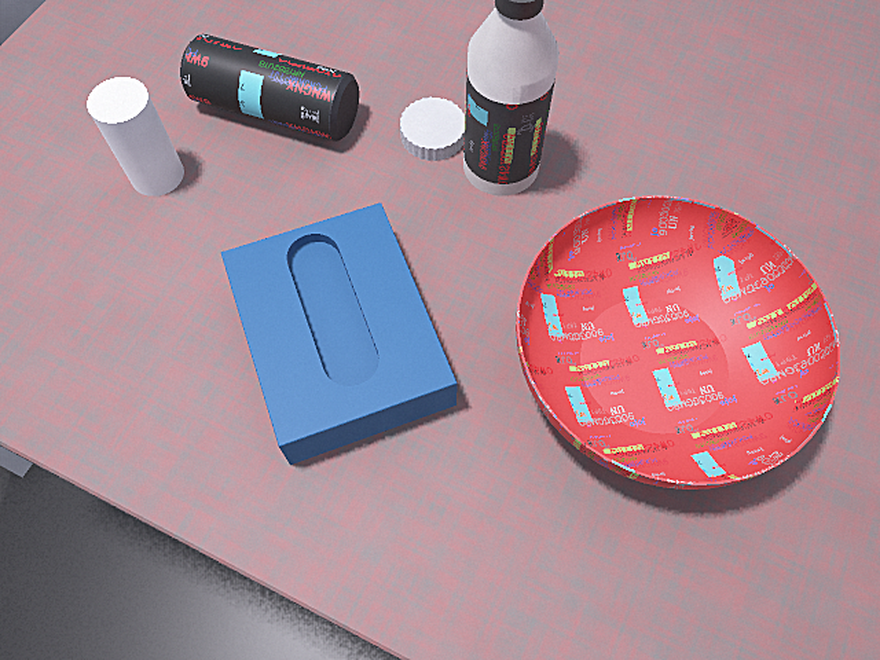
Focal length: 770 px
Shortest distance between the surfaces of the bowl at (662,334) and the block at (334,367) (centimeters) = 4.2
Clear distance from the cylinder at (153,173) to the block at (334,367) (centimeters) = 10.0
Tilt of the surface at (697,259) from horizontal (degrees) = 40
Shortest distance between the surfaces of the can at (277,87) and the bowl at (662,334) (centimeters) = 19.6
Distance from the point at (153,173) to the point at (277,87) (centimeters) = 11.4
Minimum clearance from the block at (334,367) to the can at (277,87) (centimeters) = 8.5
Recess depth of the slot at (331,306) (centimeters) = 1.0
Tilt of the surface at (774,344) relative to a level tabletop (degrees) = 36
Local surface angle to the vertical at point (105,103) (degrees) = 90
